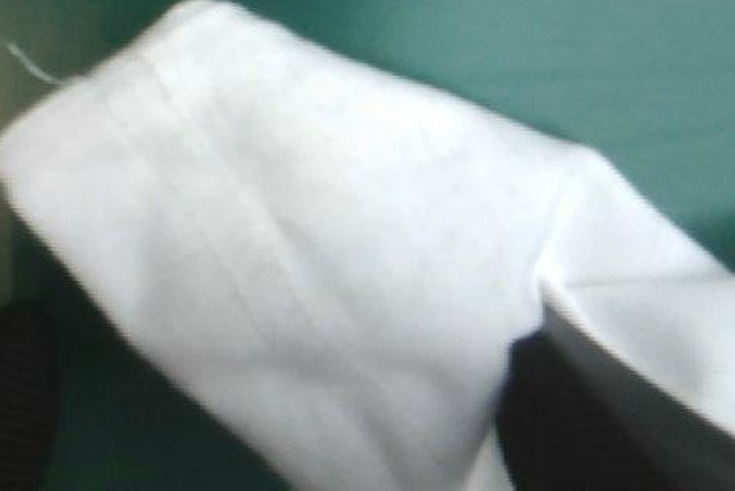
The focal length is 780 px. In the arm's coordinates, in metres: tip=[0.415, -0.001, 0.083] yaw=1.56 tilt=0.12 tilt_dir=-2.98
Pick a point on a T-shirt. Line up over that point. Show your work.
T-shirt: pixel (300, 220)
Going straight down, the gripper lands at: (286, 355)
Error right in the picture ≈ 0.003 m
Error up in the picture ≈ 0.023 m
Picture right, in the arm's axes = (cos(yaw), sin(yaw)) = (cos(1.56), sin(1.56)) = (0.011, 1.000)
Picture up, in the arm's axes = (-sin(yaw), cos(yaw)) = (-1.000, 0.011)
Move = error right * picture right + error up * picture up = 0.003 * (0.011, 1.000) + 0.023 * (-1.000, 0.011) = (-0.023, 0.003) m
New position = tip + move = (0.415, -0.001) + (-0.023, 0.003) = (0.392, 0.002) m
Distance to move = sqrt((-0.023)^2 + 0.003^2) = 0.023 m
Lined up before moving (within 0.02 m)? 0.023 >= 0.02, so no
